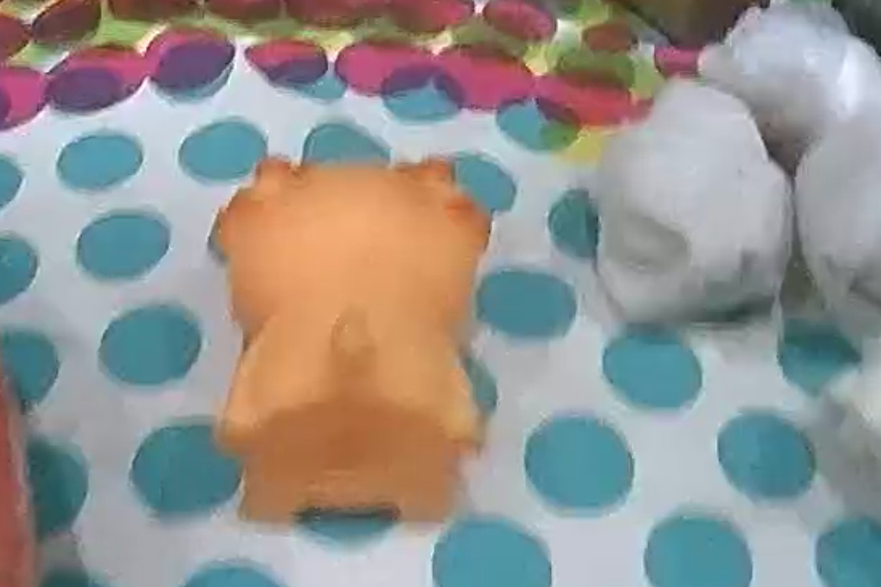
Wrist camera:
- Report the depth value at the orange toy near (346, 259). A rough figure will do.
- roughly 7 inches
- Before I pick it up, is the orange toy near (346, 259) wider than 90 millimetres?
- no
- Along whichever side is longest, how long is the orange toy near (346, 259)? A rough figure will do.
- roughly 3 inches
